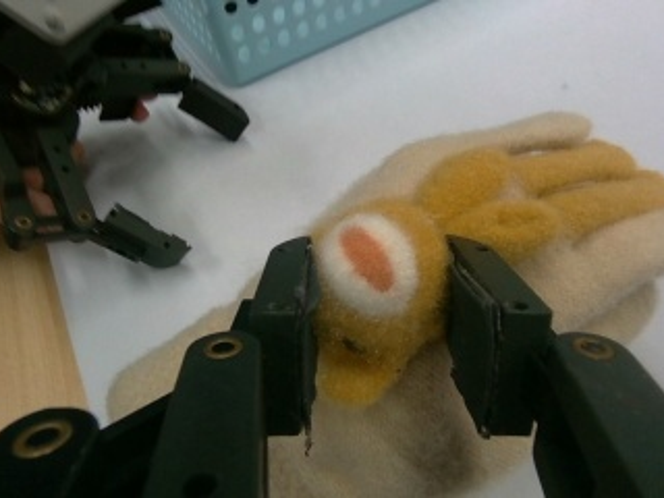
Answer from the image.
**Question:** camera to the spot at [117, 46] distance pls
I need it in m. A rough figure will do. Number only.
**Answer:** 0.24

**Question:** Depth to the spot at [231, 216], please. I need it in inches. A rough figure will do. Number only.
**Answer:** 10

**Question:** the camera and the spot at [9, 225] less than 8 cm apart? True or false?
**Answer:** false

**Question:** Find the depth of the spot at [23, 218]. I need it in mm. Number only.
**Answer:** 186

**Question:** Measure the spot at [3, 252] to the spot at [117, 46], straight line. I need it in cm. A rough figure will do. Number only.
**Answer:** 14

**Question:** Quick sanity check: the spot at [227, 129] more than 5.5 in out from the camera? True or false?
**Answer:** true

